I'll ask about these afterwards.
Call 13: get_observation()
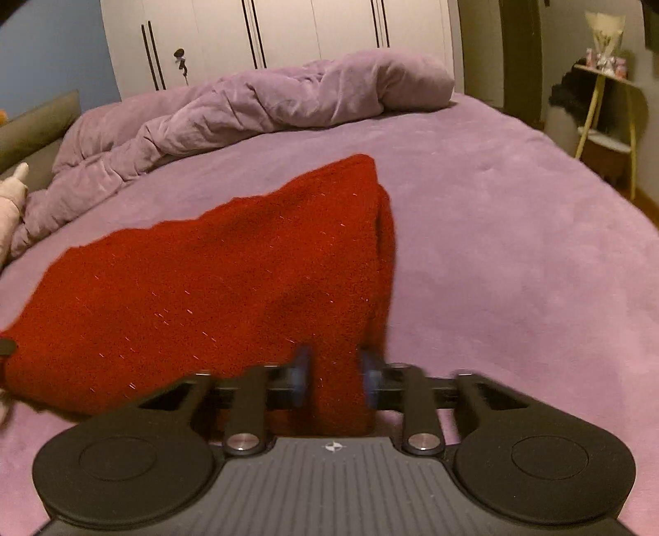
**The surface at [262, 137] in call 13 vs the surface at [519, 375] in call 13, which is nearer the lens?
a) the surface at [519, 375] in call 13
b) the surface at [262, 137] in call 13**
a

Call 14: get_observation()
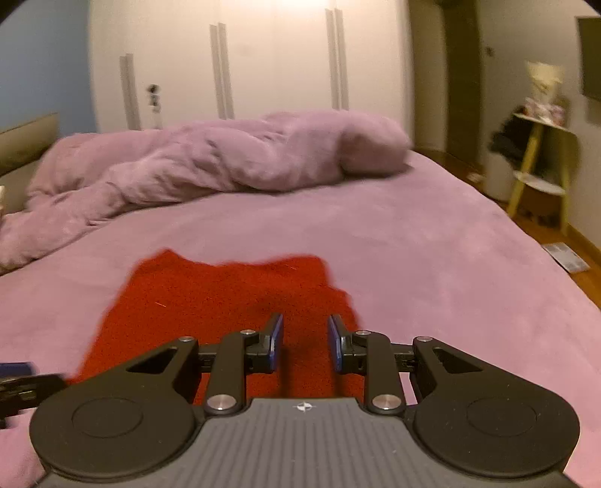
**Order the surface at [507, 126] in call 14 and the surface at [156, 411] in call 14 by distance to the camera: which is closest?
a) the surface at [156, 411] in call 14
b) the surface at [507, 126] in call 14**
a

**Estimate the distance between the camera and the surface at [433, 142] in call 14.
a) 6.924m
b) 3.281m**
b

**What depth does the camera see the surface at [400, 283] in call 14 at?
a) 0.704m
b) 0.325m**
b

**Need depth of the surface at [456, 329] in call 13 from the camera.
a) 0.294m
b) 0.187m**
b

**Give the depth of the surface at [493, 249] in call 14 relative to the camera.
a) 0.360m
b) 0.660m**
a

